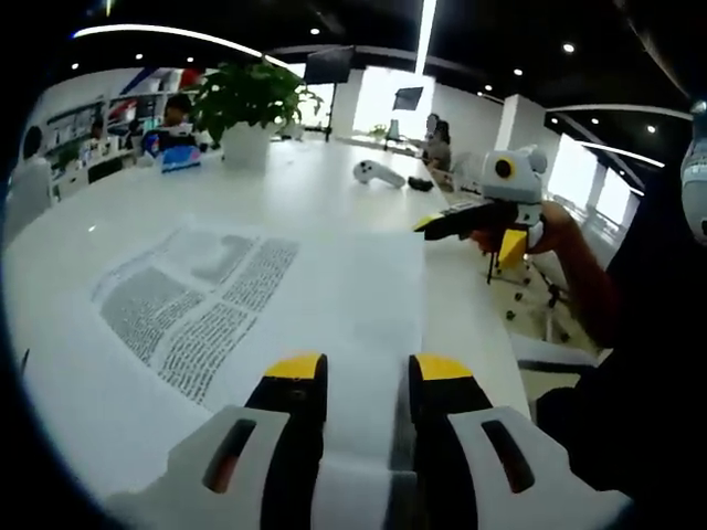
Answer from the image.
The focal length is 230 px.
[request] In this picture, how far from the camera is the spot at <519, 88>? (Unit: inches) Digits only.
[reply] 116.4
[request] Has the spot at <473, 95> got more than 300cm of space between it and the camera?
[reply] yes
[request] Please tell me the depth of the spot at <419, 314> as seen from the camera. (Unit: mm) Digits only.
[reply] 167
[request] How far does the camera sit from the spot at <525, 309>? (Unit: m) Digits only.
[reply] 1.482
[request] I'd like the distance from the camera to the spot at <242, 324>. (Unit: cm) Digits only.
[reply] 13.4
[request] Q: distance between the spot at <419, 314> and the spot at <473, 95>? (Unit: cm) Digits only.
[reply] 602.3
